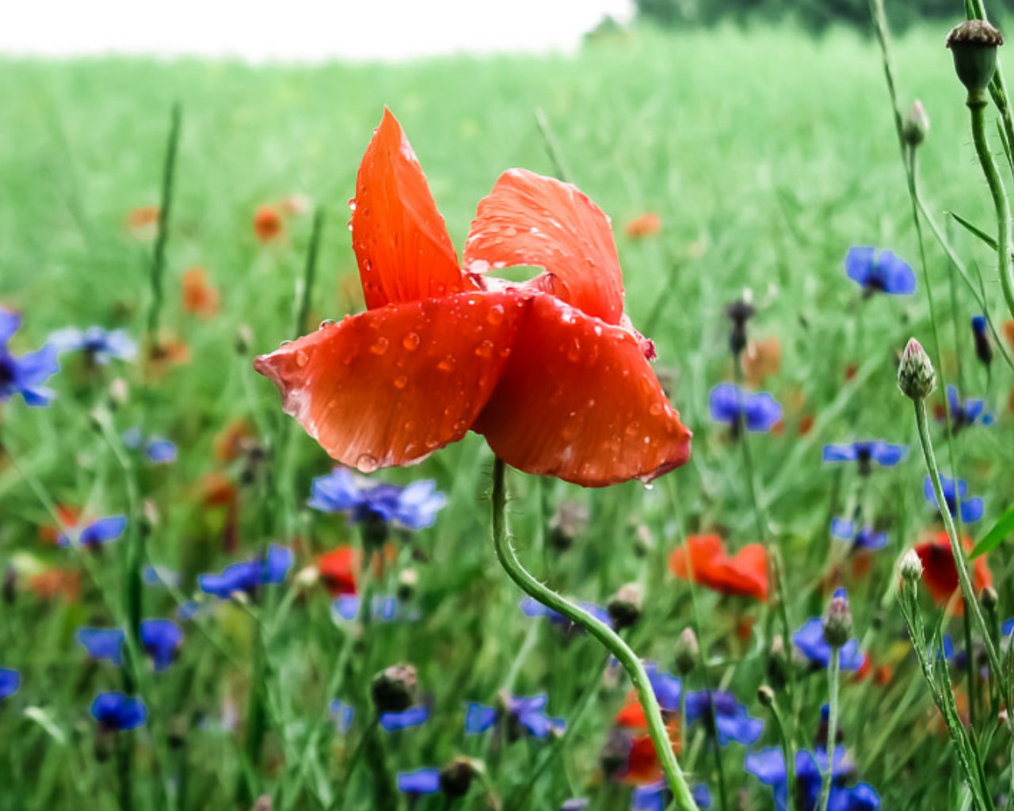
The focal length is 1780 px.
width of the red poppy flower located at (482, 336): 5.7 cm.
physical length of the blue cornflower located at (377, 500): 3.6 cm.
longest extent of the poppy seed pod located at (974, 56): 1.5 cm.
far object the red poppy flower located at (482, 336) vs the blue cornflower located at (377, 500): The blue cornflower.
